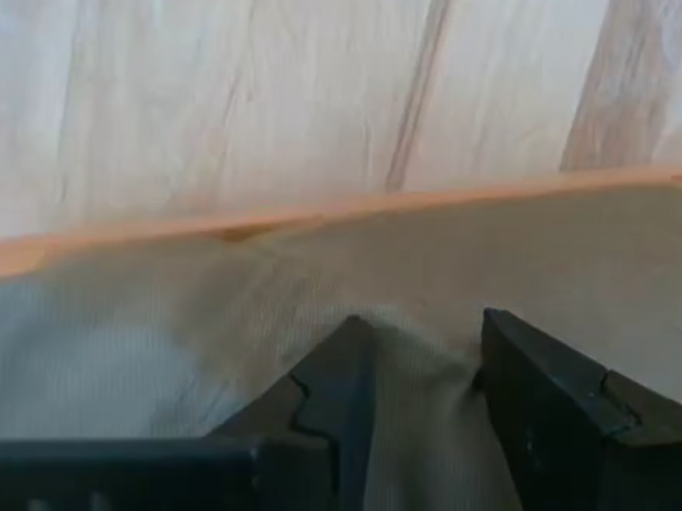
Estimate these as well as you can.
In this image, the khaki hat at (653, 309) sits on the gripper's right.
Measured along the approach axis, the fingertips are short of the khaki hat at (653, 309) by 0.8 centimetres.
